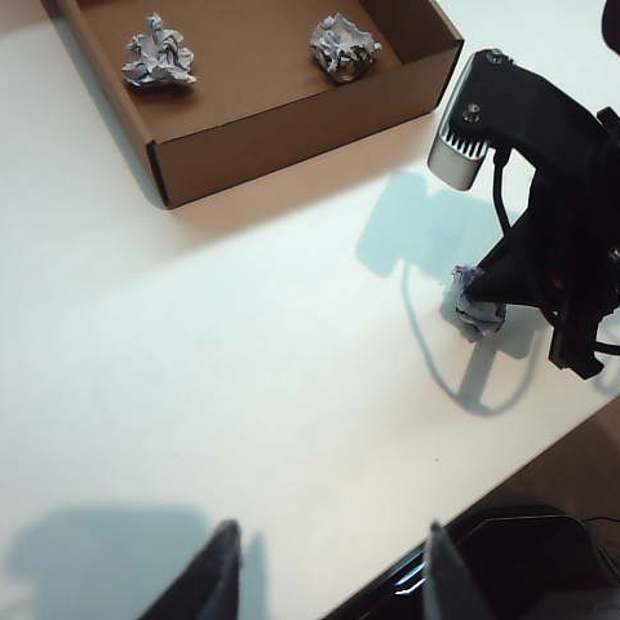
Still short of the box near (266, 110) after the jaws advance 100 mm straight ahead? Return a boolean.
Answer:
True
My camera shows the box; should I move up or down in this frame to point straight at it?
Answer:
Up.
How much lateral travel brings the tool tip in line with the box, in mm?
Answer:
62 mm to the left.
